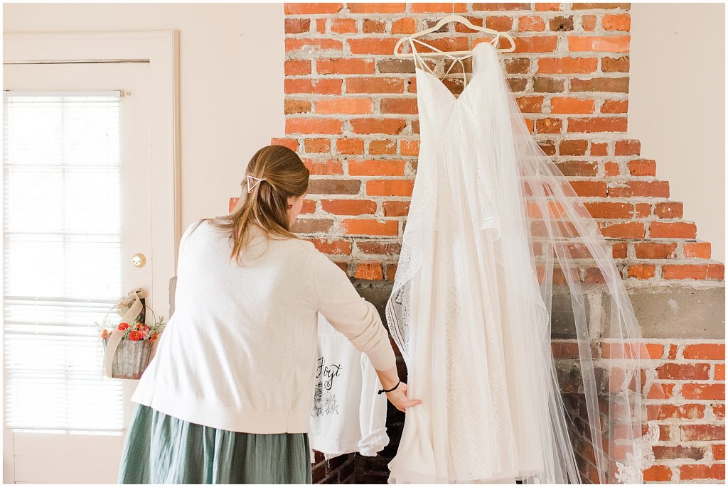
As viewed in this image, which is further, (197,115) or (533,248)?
(197,115)

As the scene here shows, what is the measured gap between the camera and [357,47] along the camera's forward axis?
1774mm

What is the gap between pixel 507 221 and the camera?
1461 mm

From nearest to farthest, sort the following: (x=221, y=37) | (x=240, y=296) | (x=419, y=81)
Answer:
(x=240, y=296), (x=419, y=81), (x=221, y=37)

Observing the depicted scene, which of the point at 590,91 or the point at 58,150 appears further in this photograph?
the point at 58,150

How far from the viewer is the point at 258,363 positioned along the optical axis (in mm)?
1209

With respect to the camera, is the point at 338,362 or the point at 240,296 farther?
the point at 338,362

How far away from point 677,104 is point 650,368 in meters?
1.27

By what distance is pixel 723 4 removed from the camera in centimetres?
227

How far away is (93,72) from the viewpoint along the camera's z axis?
2412mm

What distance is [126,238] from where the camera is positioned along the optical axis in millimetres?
2436

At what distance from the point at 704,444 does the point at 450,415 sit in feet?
3.01

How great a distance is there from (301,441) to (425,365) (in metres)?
0.39

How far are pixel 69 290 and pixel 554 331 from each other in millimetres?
2138

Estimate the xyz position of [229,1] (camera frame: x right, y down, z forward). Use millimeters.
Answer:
(-586, -1056, 2297)

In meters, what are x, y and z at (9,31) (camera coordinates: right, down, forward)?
(-1.62, -0.97, 2.42)

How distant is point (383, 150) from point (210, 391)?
97cm

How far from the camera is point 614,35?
1734mm

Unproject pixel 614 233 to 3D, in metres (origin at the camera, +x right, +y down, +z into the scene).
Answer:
(0.83, -0.03, 1.75)

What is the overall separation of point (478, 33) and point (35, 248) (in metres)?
2.17

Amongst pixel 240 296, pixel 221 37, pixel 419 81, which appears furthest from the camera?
pixel 221 37

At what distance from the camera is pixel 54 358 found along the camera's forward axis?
2488 millimetres

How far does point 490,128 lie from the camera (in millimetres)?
1490
